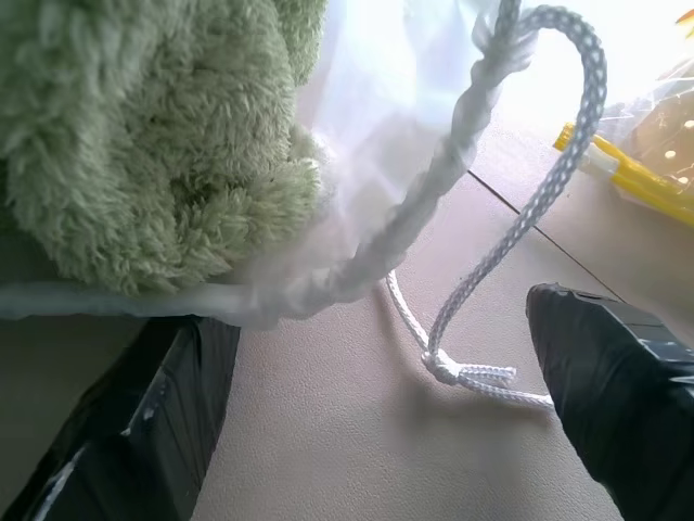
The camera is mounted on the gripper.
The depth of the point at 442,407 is 4in.
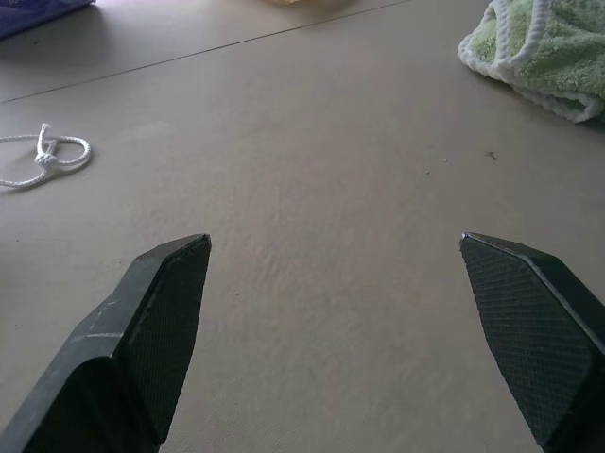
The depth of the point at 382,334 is 6in.
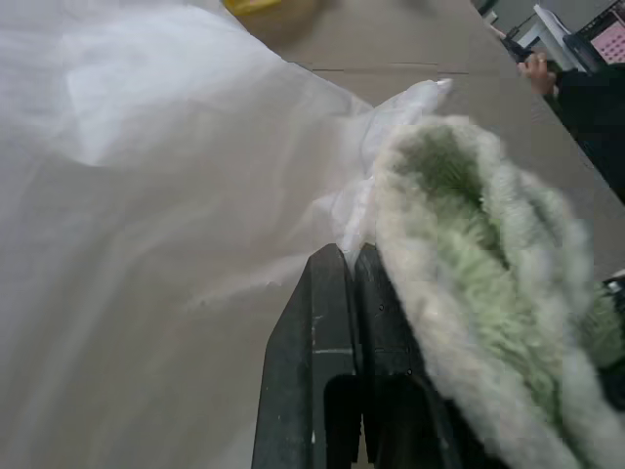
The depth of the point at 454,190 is 3in.
